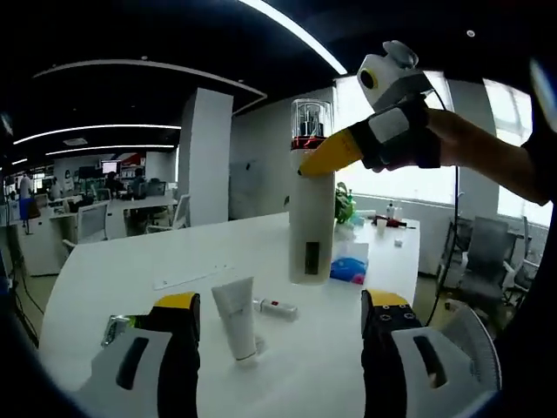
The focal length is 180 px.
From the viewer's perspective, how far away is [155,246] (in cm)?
71.9

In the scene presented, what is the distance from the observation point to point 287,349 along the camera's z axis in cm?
28.0

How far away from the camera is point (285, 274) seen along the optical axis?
589 millimetres

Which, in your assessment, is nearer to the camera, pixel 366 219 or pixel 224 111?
pixel 366 219

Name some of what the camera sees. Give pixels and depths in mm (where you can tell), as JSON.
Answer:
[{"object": "tabletop", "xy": [113, 269]}, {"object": "tall white bottle", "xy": [311, 223], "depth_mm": 148}, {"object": "white tube", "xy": [236, 318], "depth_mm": 208}, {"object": "small white stick", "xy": [275, 306], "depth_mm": 383}]

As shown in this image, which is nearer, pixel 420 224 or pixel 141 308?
pixel 141 308

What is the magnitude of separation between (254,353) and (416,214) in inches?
91.00

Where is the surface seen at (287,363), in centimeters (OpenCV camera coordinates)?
(1.0, 27.8, 24.5)

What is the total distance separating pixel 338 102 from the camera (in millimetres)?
2378

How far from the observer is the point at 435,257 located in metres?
1.636

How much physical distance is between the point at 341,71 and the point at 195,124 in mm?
2318

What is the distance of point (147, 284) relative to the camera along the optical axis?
1.385 ft

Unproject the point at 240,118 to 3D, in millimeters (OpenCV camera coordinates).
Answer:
(-983, -2129, 3912)

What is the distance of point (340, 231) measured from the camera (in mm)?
1054

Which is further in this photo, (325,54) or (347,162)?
(325,54)

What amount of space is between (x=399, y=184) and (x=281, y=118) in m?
2.295

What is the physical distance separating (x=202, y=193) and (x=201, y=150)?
0.706 metres

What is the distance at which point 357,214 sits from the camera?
1544 millimetres
